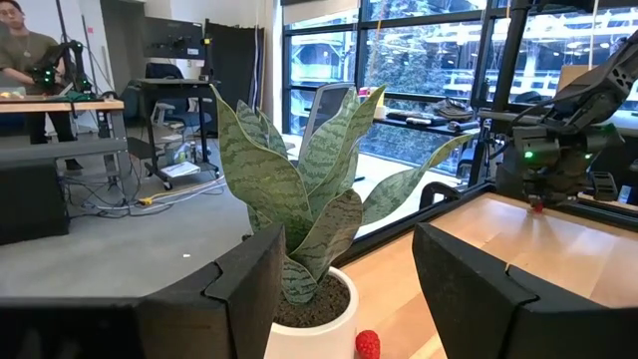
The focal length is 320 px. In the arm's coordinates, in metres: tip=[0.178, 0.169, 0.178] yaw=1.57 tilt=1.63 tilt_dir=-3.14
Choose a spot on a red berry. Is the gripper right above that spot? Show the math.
Red berry: at (366, 343)
Where the gripper would land: below the picture
Offset right in the picture ≈ 0.042 m
Offset up in the picture ≈ 0.148 m
Picture right, in the arm's axes = (cos(yaw), sin(yaw)) = (cos(1.57), sin(1.57)) = (0.001, 1.000)
Picture up, in the arm's axes = (-sin(yaw), cos(yaw)) = (-1.000, 0.001)
Move = offset right × picture right + offset up × picture up = 0.042 × (0.001, 1.000) + 0.148 × (-1.000, 0.001) = (-0.148, 0.042) m
Target = tip + move = (0.178, 0.169) + (-0.148, 0.042) = (0.030, 0.211) m
Distance to move = √((-0.148)² + 0.042²) = 0.154 m
Lined up (within 0.02 m)? 0.154 ≥ 0.02, so no
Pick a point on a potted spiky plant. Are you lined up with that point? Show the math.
Potted spiky plant: at (304, 197)
Where the gripper would land: below the picture
Offset right in the picture ≈ -0.020 m
Offset up in the picture ≈ 0.092 m
Picture right, in the arm's axes = (cos(yaw), sin(yaw)) = (cos(1.57), sin(1.57)) = (0.001, 1.000)
Picture up, in the arm's axes = (-sin(yaw), cos(yaw)) = (-1.000, 0.001)
Move = offset right × picture right + offset up × picture up = -0.020 × (0.001, 1.000) + 0.092 × (-1.000, 0.001) = (-0.092, -0.020) m
Target = tip + move = (0.178, 0.169) + (-0.092, -0.020) = (0.086, 0.149) m
Distance to move = √((-0.092)² + (-0.020)²) = 0.094 m
Lined up (within 0.02 m)? 0.094 ≥ 0.02, so no
